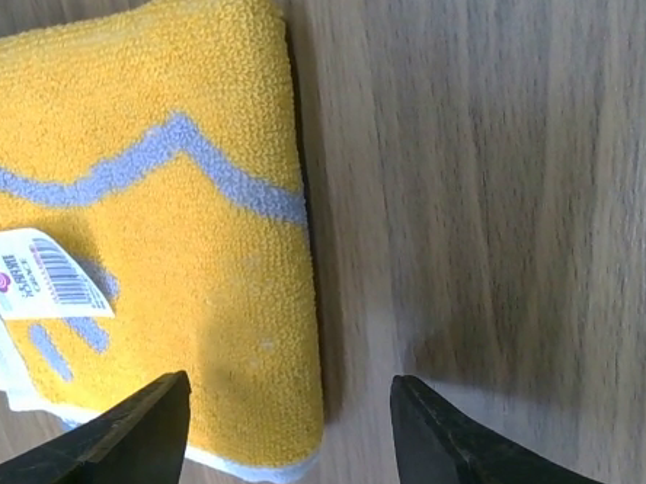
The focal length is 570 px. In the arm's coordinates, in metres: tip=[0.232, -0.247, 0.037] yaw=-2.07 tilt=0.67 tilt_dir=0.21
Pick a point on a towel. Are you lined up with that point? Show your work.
Towel: at (127, 135)
Going straight down, the gripper lands at: (297, 375)
Error right in the image ≈ -0.042 m
Error up in the image ≈ 0.062 m
Image right, in the arm's axes = (cos(yaw), sin(yaw)) = (cos(-2.07), sin(-2.07)) = (-0.479, -0.878)
Image up, in the arm's axes = (-sin(yaw), cos(yaw)) = (0.878, -0.479)
Move = error right × image right + error up × image up = -0.042 × (-0.479, -0.878) + 0.062 × (0.878, -0.479) = (0.075, 0.007) m
Target = tip + move = (0.232, -0.247) + (0.075, 0.007) = (0.307, -0.240) m
Distance to move = √(0.075² + 0.007²) = 0.075 m
Lined up (within 0.02 m)? 0.075 ≥ 0.02, so no
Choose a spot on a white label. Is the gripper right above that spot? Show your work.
White label: at (31, 278)
Going straight down, the gripper lands at: (297, 375)
Error right in the image ≈ -0.088 m
Error up in the image ≈ 0.018 m
Image right, in the arm's axes = (cos(yaw), sin(yaw)) = (cos(-2.07), sin(-2.07)) = (-0.479, -0.878)
Image up, in the arm's axes = (-sin(yaw), cos(yaw)) = (0.878, -0.479)
Move = error right × image right + error up × image up = -0.088 × (-0.479, -0.878) + 0.018 × (0.878, -0.479) = (0.058, 0.069) m
Target = tip + move = (0.232, -0.247) + (0.058, 0.069) = (0.290, -0.178) m
Distance to move = √(0.058² + 0.069²) = 0.090 m
Lined up (within 0.02 m)? 0.090 ≥ 0.02, so no
